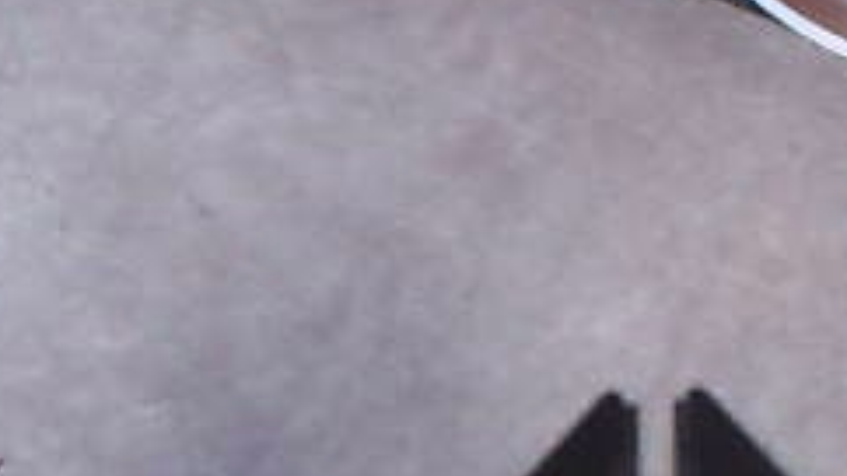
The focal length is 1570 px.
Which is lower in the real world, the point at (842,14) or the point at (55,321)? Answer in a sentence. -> It's the point at (55,321).
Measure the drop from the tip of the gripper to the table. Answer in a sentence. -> The drop is 21 cm.
